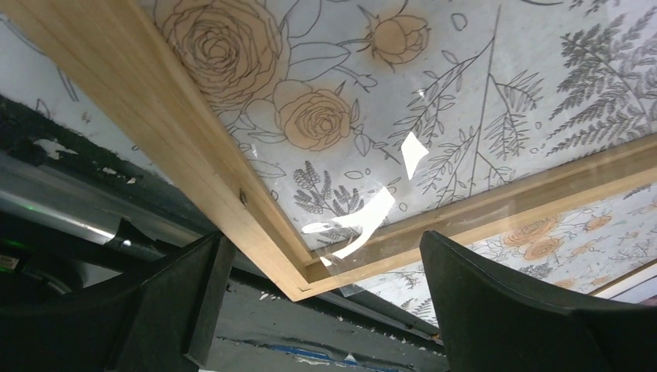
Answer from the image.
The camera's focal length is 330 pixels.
| the spot at <376, 191> depth | 16.0 centimetres. |
| the spot at <126, 22> camera distance | 8.3 centimetres. |
| depth of the spot at <231, 147> | 12.1 centimetres. |
| the spot at <376, 191> distance from the spot at <327, 318> | 14.1 centimetres. |
| camera depth of the spot at <441, 173> | 15.9 centimetres. |
| excess range of the spot at <327, 318> relative to the spot at <118, 243> | 10.5 centimetres. |
| the spot at <328, 304> depth from viewpoint | 25.0 centimetres. |
